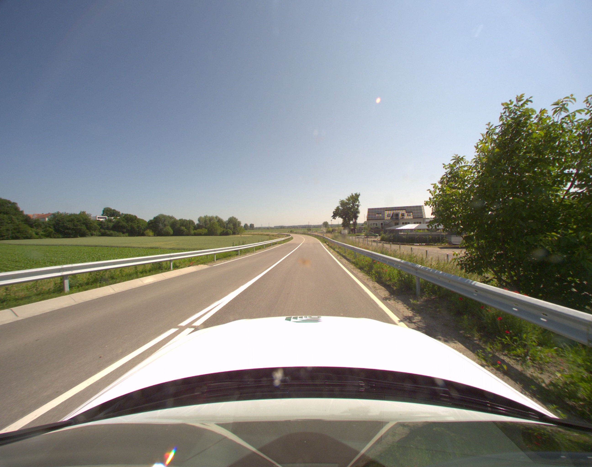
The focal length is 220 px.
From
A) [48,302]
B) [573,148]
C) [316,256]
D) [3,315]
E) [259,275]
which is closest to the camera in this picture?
[3,315]

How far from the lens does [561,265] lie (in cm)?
420

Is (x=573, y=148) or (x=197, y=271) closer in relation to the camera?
(x=573, y=148)

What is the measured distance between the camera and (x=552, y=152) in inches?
186

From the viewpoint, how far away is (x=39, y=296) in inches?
223

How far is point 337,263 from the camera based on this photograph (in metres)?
11.4

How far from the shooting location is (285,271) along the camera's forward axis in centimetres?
893

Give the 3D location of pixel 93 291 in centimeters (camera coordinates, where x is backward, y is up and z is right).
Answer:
(-622, -164, -579)

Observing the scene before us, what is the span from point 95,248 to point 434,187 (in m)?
79.8

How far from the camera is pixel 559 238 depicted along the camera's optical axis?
3.99 metres

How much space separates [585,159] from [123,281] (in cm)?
1276

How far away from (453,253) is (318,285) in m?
4.67

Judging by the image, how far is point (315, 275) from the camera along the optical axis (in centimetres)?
808

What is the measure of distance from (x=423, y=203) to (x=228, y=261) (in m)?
10.8

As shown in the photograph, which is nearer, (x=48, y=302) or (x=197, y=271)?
(x=48, y=302)

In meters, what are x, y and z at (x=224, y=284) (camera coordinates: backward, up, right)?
(-6.78, -1.58, -2.31)

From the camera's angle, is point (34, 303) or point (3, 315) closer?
point (3, 315)

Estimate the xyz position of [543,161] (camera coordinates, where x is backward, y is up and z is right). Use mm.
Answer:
(-4925, 1550, 5409)

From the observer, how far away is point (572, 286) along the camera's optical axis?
14.6 feet

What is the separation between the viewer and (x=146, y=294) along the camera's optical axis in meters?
5.95

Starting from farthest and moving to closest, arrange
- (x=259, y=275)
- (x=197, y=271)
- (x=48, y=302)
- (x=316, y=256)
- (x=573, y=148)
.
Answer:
(x=316, y=256) > (x=197, y=271) > (x=259, y=275) > (x=48, y=302) > (x=573, y=148)

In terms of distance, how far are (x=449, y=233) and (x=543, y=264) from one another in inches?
83.1

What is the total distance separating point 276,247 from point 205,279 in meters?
17.8
